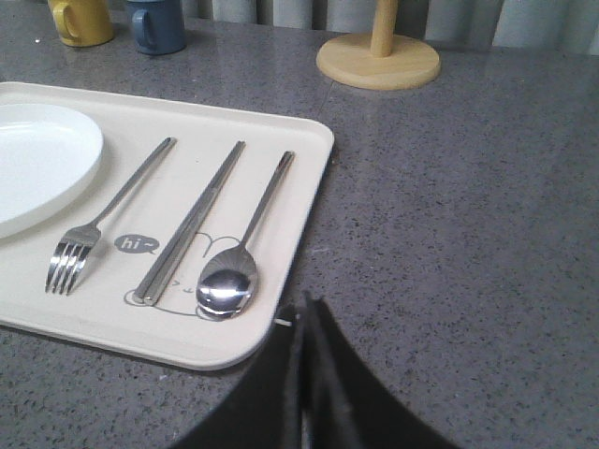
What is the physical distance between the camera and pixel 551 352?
0.263m

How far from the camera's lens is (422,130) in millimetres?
450

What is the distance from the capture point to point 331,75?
53.6 centimetres

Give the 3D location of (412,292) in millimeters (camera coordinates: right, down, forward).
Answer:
(74, 50, 296)

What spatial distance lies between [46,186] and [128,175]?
0.062 meters

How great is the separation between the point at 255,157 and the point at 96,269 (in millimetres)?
164

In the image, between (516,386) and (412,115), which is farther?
(412,115)

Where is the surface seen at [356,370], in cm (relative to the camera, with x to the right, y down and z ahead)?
(1.0, 2.8, 8.1)

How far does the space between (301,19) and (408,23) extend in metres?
0.152

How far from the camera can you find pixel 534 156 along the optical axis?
415mm

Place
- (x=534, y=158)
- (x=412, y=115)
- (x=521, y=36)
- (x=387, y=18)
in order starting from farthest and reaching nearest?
1. (x=521, y=36)
2. (x=387, y=18)
3. (x=412, y=115)
4. (x=534, y=158)

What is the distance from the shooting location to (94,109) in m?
0.468

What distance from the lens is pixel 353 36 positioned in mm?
610

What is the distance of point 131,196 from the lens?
366mm

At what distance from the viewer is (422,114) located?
475 millimetres

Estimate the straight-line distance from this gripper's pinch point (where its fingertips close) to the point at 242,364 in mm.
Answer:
153

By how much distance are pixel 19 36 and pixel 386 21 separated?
487mm

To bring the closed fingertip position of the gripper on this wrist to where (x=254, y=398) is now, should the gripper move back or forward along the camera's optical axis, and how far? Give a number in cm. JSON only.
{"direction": "back", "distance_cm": 4.3}

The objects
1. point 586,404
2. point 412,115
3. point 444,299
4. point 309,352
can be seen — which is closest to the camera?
point 309,352

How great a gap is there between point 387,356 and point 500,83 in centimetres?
39.8

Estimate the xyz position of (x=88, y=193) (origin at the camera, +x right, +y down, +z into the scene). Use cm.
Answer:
(-16.5, -1.6, 36.8)

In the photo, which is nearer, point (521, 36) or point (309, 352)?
point (309, 352)

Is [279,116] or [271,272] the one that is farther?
[279,116]

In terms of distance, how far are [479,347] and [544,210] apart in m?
0.150

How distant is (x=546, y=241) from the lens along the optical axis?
33.1 centimetres

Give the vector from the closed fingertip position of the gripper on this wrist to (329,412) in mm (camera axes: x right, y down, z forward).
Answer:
(2, -2, -48)

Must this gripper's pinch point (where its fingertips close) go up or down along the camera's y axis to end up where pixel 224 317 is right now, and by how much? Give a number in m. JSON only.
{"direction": "down", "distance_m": 0.031}
